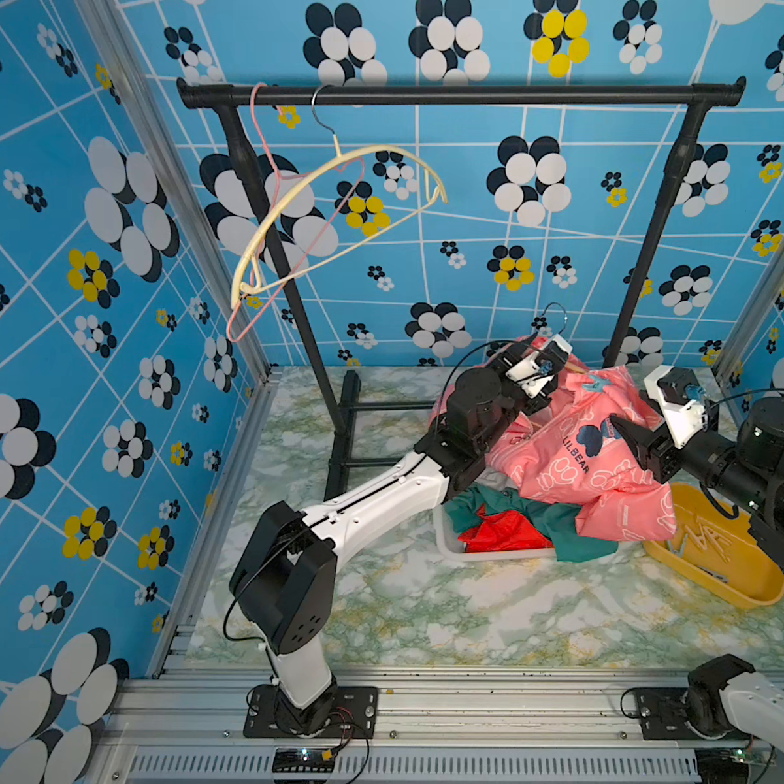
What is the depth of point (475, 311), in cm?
114.5
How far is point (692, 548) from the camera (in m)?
0.92
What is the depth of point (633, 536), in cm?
67.9
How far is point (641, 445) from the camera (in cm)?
56.5
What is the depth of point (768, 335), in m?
1.08
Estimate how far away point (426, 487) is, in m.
0.57
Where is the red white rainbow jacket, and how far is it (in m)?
(505, 531), 0.843 m
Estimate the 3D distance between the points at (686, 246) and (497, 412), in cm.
67.8
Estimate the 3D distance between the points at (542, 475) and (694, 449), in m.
0.23
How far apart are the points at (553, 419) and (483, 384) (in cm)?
20.3
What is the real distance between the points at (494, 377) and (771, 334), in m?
0.82
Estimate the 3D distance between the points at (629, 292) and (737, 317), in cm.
50.9
